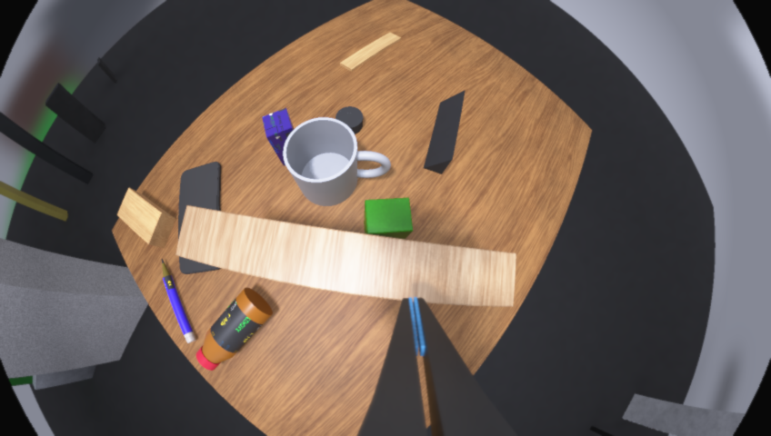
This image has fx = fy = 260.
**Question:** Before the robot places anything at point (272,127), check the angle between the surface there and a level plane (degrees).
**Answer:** 0

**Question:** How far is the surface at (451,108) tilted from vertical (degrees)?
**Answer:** 30

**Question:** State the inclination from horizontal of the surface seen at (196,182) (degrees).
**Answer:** 0

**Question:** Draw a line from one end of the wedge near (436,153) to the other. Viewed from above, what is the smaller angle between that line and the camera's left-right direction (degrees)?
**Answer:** 74

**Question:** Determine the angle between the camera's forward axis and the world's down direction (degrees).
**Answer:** 15

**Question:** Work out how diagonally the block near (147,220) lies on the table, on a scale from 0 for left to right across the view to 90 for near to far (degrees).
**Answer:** 22

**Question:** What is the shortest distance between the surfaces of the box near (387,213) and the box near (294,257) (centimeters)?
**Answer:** 1.0

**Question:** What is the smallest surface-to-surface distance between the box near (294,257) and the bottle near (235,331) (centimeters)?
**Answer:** 2.1

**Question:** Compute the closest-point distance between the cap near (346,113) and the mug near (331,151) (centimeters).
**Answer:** 2.9

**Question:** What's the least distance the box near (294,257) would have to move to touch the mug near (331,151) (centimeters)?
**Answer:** 5.2

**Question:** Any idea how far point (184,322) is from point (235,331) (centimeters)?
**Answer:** 10.0

